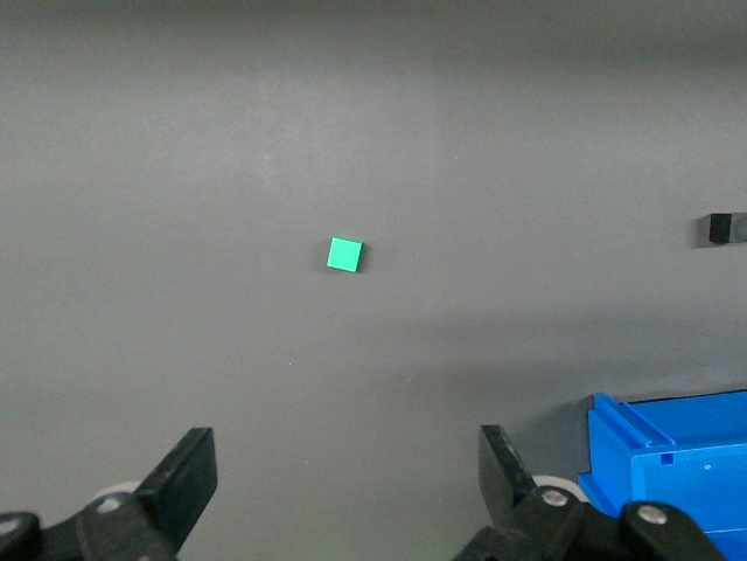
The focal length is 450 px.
Could you tell me the width of the green cube at (344, 253)?
1.5 in.

Quick one: depth of the black cube at (726, 227)?
21.0 in.

What is the depth value of the green cube at (344, 253)?
21.4 in.

Say how far the black cube at (726, 227) is from the green cube at (344, 253).
18.0 in.

